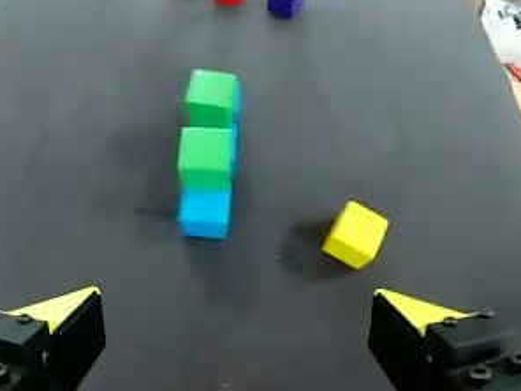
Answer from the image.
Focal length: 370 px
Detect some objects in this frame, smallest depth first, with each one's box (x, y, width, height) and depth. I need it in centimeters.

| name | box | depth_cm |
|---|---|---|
| green cube | [178, 127, 54, 63] | 22.1 |
| yellow cube | [322, 201, 67, 68] | 22.8 |
| blue cube | [178, 188, 54, 52] | 23.3 |
| green cube | [185, 69, 53, 60] | 24.3 |

